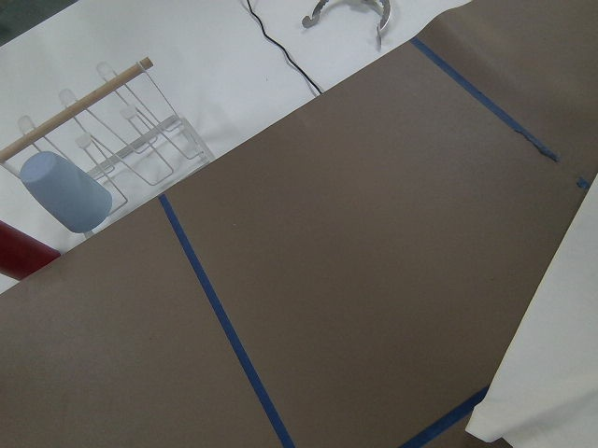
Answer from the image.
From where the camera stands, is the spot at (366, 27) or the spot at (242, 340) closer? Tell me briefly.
The spot at (242, 340) is closer.
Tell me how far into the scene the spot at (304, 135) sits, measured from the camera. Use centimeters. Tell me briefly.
Its depth is about 56.3 cm.
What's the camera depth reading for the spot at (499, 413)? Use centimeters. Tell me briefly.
Close to 37.8 cm.
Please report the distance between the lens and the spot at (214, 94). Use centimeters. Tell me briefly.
The depth is 76.9 cm.
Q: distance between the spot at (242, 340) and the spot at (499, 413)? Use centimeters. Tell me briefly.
Somewhere around 25.4 cm.
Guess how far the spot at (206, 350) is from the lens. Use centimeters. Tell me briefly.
The spot at (206, 350) sits about 46.7 cm away.
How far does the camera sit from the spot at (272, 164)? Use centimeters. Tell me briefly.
The depth is 55.3 cm.
